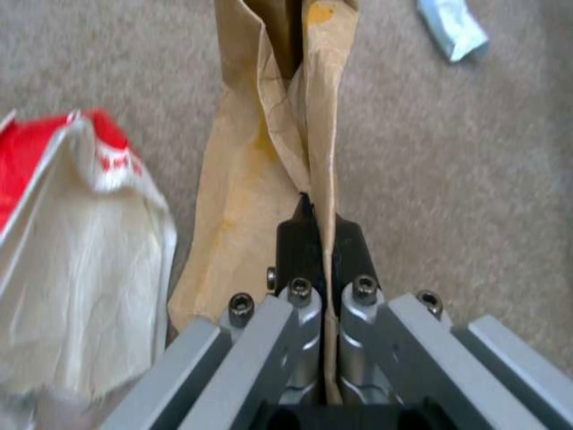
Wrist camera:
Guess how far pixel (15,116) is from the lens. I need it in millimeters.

Around 181 mm.

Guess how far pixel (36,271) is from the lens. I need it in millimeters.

Around 97 mm.

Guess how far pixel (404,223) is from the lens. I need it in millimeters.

Around 207 mm.

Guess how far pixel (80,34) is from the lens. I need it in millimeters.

Around 224 mm.

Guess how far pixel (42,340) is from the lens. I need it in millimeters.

Around 95 mm.

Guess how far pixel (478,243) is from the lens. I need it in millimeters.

Around 211 mm.

